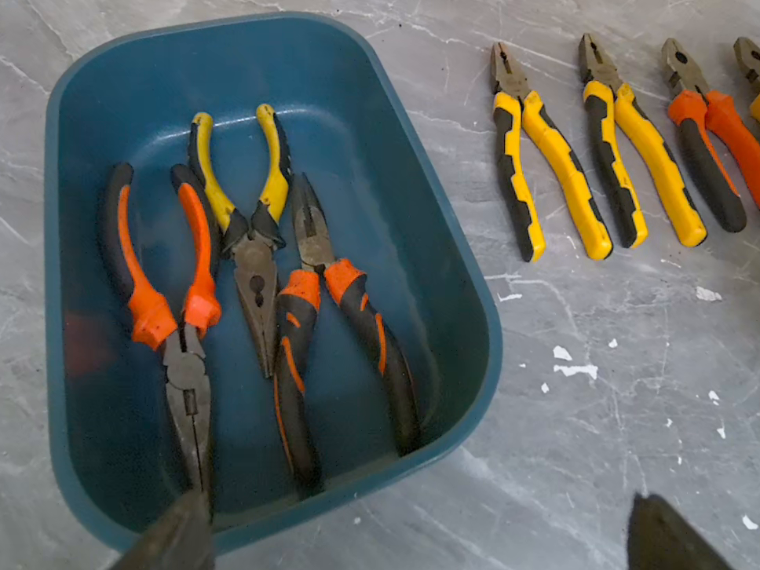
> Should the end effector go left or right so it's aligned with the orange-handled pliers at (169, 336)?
Left, that's it.
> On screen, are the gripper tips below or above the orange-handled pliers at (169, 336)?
In the 2D image, the gripper tips are below the orange-handled pliers at (169, 336).
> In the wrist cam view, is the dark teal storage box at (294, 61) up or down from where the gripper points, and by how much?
26 millimeters up in the wrist view.
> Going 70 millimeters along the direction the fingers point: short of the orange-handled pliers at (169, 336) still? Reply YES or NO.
YES
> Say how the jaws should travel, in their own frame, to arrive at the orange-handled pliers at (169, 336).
It's 112 millimeters left, 64 millimeters down and 132 millimeters forward.
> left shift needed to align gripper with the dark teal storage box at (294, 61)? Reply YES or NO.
YES
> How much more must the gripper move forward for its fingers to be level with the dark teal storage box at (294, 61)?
I'd say 268 millimeters.
